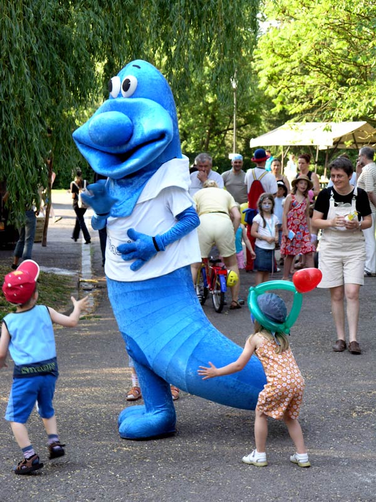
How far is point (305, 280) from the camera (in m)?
4.32
